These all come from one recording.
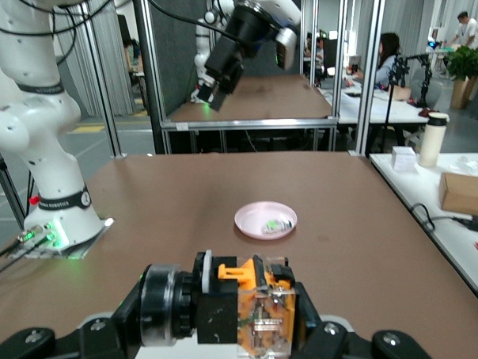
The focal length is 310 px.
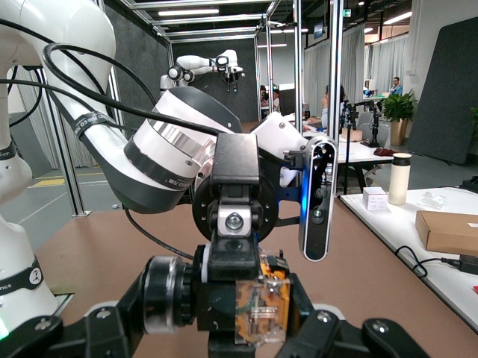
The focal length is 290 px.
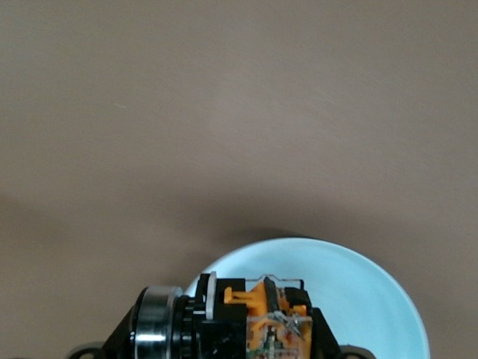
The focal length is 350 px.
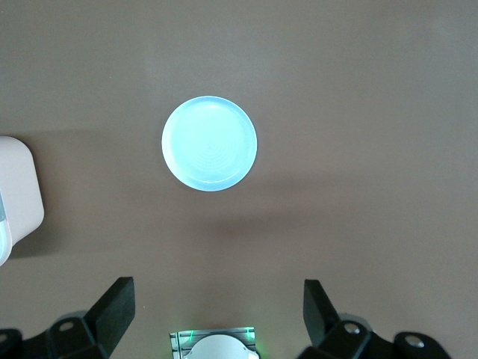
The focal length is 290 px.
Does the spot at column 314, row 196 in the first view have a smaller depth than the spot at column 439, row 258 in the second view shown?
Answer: No.
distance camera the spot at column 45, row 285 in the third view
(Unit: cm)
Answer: Approximately 27.5 centimetres.
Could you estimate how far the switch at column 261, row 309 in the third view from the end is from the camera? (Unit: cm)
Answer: Approximately 12.2 centimetres.
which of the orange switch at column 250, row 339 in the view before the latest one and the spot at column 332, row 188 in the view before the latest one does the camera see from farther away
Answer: The spot at column 332, row 188 in the view before the latest one.
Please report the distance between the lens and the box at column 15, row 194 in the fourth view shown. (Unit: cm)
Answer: Approximately 49.0 centimetres.
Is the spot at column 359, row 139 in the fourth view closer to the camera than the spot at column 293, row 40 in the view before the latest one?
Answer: No.
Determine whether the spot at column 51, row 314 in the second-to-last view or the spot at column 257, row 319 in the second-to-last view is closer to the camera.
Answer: The spot at column 257, row 319 in the second-to-last view.
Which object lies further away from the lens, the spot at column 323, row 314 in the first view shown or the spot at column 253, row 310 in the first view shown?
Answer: The spot at column 323, row 314 in the first view shown.
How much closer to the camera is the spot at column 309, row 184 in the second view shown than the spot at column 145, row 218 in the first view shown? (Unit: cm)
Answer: 72.1 centimetres.
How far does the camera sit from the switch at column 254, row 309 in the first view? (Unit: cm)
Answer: Approximately 12.4 centimetres.
